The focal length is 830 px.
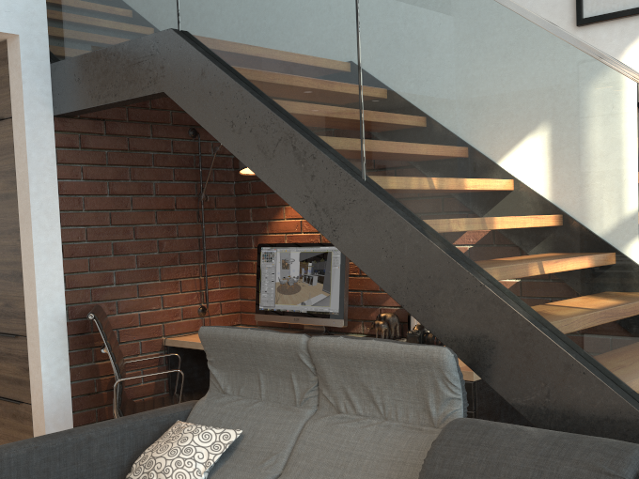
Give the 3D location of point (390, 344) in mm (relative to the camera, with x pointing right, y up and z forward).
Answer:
(238, -352, 2777)

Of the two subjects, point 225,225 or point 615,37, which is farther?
point 225,225

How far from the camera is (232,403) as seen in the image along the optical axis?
11.0 feet

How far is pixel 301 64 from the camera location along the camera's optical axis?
3276 mm

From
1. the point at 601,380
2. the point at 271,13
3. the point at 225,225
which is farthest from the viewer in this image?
the point at 225,225

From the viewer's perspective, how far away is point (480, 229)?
273 cm

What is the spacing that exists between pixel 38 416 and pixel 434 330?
257 cm

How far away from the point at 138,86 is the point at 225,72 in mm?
622

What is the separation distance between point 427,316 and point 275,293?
7.01 feet

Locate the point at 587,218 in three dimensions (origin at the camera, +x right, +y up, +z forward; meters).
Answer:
(0.81, 0.06, 2.47)

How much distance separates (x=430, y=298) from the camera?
9.28 feet

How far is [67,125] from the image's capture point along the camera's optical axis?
179 inches

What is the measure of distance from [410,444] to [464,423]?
0.79 ft

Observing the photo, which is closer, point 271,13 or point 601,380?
point 601,380

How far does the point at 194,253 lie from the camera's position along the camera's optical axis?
16.8 ft

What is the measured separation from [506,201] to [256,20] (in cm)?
139

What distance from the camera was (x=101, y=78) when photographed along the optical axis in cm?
417

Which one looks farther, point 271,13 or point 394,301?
point 394,301

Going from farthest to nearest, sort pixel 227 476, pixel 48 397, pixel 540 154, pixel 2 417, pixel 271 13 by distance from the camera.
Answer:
pixel 2 417 → pixel 48 397 → pixel 271 13 → pixel 227 476 → pixel 540 154

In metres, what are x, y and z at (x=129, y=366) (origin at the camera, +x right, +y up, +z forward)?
(-1.08, -0.73, 4.79)

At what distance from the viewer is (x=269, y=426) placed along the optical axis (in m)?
3.12

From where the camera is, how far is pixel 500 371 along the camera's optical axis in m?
2.64

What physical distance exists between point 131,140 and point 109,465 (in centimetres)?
218
